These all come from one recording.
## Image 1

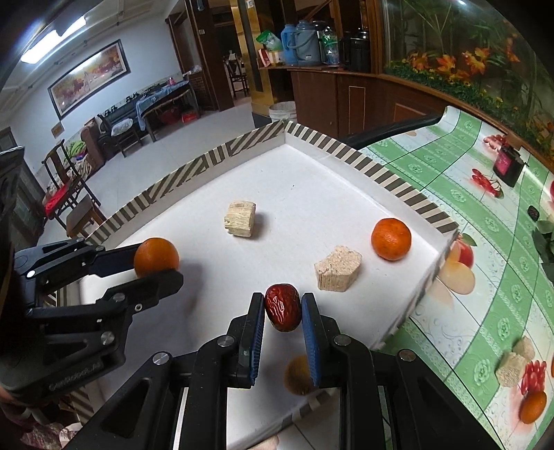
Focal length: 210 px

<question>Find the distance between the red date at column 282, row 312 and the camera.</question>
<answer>Around 11.1 cm</answer>
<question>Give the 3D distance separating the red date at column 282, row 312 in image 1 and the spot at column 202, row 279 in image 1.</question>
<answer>Around 8.0 cm</answer>
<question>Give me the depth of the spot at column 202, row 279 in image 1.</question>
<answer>Around 16.1 cm</answer>
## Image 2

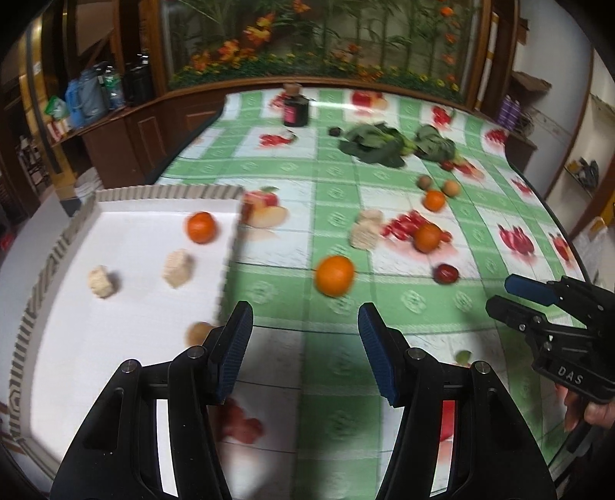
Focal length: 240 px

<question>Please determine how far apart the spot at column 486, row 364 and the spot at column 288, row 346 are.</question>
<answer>Around 13.6 cm</answer>
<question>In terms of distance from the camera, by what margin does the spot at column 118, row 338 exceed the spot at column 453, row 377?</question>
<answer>Around 8.4 cm</answer>
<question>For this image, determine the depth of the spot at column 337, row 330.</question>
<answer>Around 17.7 cm</answer>
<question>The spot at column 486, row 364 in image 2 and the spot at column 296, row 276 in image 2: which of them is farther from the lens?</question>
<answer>The spot at column 296, row 276 in image 2</answer>
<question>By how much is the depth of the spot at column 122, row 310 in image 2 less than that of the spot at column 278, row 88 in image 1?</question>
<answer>136.5 cm</answer>
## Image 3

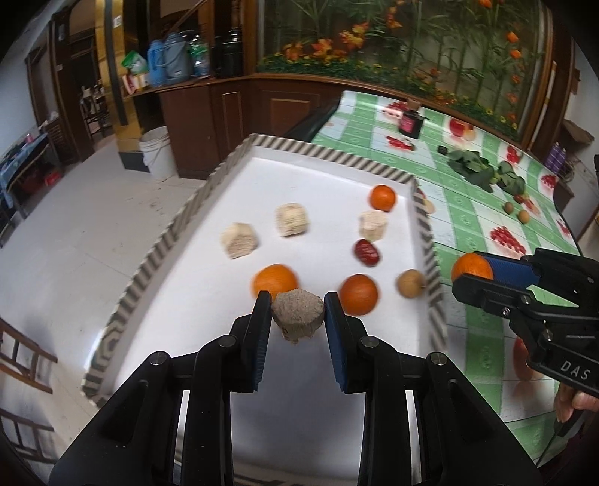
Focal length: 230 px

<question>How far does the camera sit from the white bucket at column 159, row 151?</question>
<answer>Around 139.7 cm</answer>
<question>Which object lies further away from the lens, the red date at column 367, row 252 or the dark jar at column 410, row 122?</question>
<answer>The dark jar</answer>
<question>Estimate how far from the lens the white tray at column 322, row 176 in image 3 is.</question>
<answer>Around 28.9 cm</answer>
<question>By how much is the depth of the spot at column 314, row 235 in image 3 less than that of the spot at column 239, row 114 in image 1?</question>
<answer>240.3 cm</answer>
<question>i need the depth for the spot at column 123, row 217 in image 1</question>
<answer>Around 17.6 cm</answer>
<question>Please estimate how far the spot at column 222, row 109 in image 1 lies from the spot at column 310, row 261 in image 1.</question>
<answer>Around 371.8 cm</answer>
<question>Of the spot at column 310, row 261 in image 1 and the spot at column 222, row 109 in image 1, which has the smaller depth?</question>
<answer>The spot at column 310, row 261 in image 1</answer>
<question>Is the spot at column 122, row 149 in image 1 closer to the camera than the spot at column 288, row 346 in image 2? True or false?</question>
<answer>False</answer>
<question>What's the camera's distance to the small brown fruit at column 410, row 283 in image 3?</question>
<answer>Around 17.7 cm</answer>
